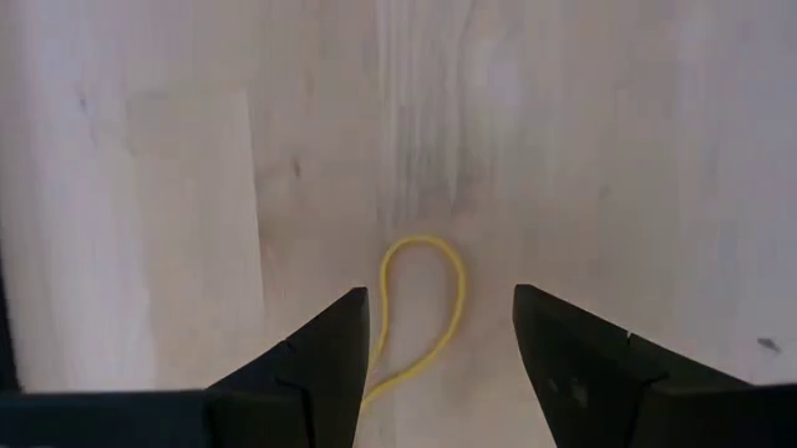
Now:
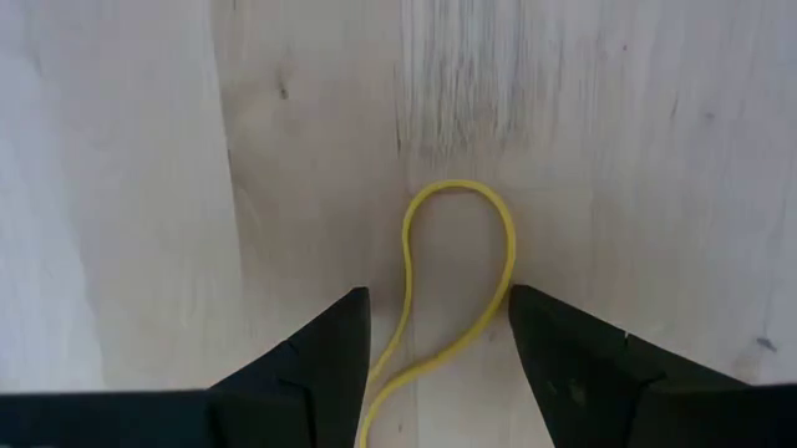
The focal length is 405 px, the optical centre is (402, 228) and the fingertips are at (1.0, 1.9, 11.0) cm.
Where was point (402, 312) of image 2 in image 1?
[380, 335]
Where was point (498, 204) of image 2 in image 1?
[451, 254]
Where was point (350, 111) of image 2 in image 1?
[345, 187]
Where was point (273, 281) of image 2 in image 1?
[287, 309]
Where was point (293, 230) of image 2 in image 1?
[302, 271]
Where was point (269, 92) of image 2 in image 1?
[287, 173]
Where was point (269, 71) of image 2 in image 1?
[287, 159]
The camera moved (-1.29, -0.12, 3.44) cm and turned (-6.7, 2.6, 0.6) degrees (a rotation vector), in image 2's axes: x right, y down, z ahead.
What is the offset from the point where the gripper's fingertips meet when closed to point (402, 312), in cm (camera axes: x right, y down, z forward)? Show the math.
In image 1: (380, 335)
Lens distortion: small
Without the rotation = (380, 335) rotated by (6.7, -2.6, -0.6) degrees = (363, 286)
Disparity in x = 363 - 402 = -39 px
Pixels from centre = 363 - 402 = -39 px
Depth = (focal length × move right - pixels from centre × move ahead) / disparity = (405 × (-1.29) - (-39) × 3.44) / (-39) = (-522.45 - (-134.16)) / (-39) = -388.29 / (-39) = 10.0 cm
Right of the camera = (x - centre x) × depth / focal length = (402 - 402) × 10.0 / 405 = 0.0 cm
Down from the camera = (y - centre y) × depth / focal length = (312 - 228) × 10.0 / 405 = 2.1 cm
Offset = (right, down, depth) - fingertips = (0.0, 2.1, 10.0) - (1.0, 1.9, 11.0) = (-1.0, 0.2, -1.0) cm
Is that point where the fingertips would close? yes
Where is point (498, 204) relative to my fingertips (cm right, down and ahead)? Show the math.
In image 1: (451, 254)
Lens distortion: small
Without the rotation = (451, 254) rotated by (6.7, -2.6, -0.6) degrees = (432, 206)
Disparity in x = 432 - 498 = -66 px
Pixels from centre = 432 - 402 = 30 px
Depth = (focal length × move right - pixels from centre × move ahead) / disparity = (405 × (-1.29) - 30 × 3.44) / (-66) = (-522.45 - 103.2) / (-66) = -625.65 / (-66) = 9.5 cm
Right of the camera = (x - centre x) × depth / focal length = (498 - 402) × 9.5 / 405 = 2.3 cm
Down from the camera = (y - centre y) × depth / focal length = (204 - 228) × 9.5 / 405 = -0.6 cm
Offset = (right, down, depth) - fingertips = (2.3, -0.6, 9.5) - (1.0, 1.9, 11.0) = (1.3, -2.5, -1.5) cm
Is that point where the fingertips would close? no
